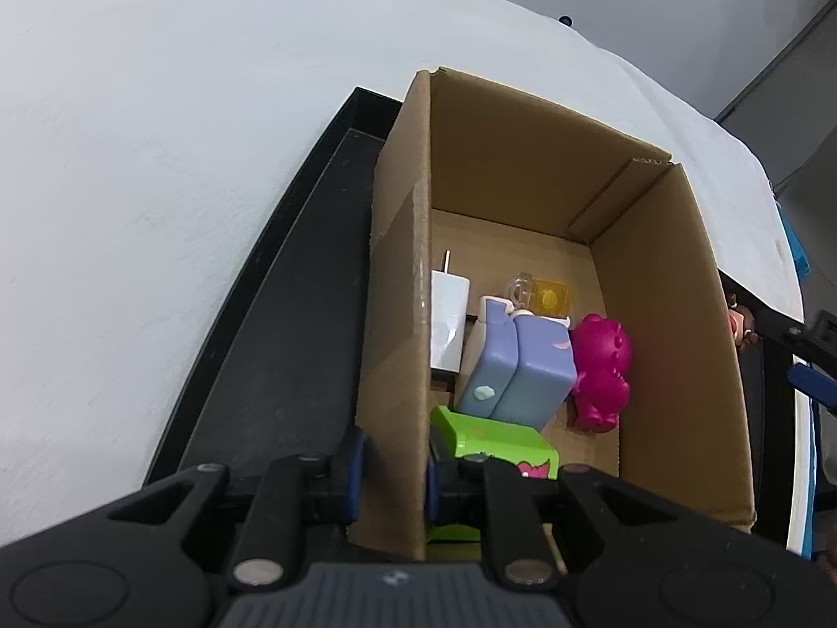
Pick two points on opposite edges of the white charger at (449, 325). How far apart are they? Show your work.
Real size ~ 5.4 cm
Endpoints: (448, 386), (450, 274)
Size in pixels = sqrt((450 - 448)**2 + (386 - 274)**2) = 112 px
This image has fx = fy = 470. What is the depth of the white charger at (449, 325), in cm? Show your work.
Distance from the camera = focal length * real size / size in pixels = 470 * 5.4 / 112 = 22.7 cm
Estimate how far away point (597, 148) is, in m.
0.218
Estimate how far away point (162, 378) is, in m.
0.202
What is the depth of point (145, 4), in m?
0.297
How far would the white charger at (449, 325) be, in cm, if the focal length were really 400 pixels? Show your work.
Distance from the camera = focal length * real size / size in pixels = 400 * 5.4 / 112 = 19.3 cm
